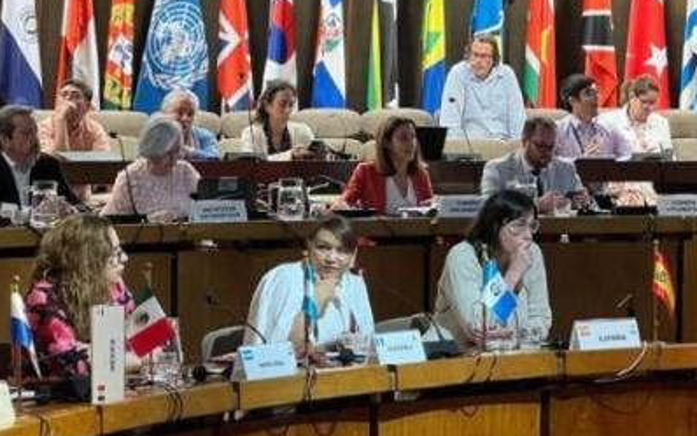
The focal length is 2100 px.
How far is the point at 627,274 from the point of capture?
348 inches

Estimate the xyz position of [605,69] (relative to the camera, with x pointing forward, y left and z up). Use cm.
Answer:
(1440, -176, 102)

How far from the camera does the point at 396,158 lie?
8.90m

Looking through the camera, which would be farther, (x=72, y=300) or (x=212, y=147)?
(x=212, y=147)

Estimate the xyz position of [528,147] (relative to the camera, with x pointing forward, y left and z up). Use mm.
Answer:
(9082, -778, 304)

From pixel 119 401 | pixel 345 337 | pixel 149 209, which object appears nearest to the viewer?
pixel 119 401

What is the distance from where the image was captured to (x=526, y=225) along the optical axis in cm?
700

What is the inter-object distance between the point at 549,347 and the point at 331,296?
2.26 feet

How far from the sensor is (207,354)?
6.07 meters

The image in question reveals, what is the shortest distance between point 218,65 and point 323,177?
453 cm

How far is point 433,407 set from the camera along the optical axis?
19.7 feet

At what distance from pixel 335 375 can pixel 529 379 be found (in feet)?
2.69

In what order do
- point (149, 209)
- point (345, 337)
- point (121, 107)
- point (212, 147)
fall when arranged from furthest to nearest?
point (121, 107)
point (212, 147)
point (149, 209)
point (345, 337)

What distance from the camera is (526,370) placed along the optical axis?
6.17m

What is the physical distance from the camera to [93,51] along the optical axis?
13.7 meters

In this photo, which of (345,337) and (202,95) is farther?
(202,95)

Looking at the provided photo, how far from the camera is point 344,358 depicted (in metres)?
6.04

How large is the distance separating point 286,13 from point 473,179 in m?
4.58

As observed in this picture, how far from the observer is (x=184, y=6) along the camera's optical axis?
13.9m

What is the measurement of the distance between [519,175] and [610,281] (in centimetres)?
63

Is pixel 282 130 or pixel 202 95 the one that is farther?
pixel 202 95

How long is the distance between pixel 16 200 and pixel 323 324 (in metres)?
2.48

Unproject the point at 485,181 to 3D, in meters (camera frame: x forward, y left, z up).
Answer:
(9.14, -0.60, 0.16)
